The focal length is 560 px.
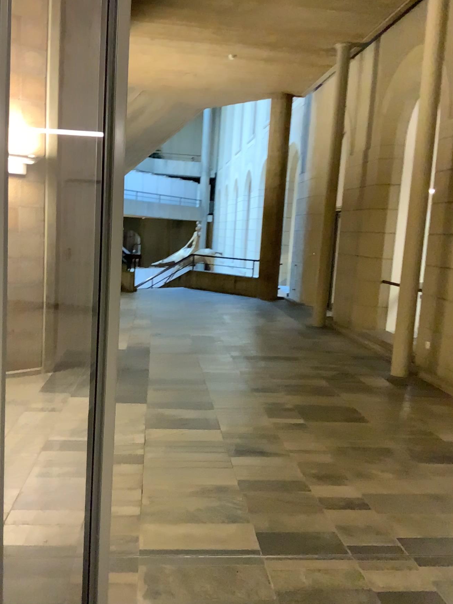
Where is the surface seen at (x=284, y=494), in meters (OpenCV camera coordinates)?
(0.35, 1.17, 3.39)

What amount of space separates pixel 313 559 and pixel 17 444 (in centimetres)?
172

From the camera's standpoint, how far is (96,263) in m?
1.75

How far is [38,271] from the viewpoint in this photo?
5.34 ft

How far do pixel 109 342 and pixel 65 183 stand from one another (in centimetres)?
55

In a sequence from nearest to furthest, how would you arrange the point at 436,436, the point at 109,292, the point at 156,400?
the point at 109,292
the point at 436,436
the point at 156,400

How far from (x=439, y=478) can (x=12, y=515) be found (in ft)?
9.95

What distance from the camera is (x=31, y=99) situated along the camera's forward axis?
4.92ft

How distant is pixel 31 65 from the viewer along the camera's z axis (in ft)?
4.87

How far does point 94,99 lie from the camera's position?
1805mm

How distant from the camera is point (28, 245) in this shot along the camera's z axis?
1.57 metres

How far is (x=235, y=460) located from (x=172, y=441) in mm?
527

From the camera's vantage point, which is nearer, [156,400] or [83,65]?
[83,65]

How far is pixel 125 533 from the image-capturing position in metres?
2.85

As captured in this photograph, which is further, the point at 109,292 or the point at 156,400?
the point at 156,400

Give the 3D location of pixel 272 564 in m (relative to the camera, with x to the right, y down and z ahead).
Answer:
(0.21, 1.24, 2.65)

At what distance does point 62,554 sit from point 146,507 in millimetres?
639

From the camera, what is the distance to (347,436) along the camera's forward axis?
443cm

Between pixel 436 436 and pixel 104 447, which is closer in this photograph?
pixel 104 447

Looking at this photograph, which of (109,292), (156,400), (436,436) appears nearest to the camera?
(109,292)

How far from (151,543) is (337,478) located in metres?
1.43

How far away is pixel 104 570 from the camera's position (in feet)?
6.21

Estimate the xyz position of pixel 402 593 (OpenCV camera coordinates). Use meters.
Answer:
(0.79, 1.31, 2.52)
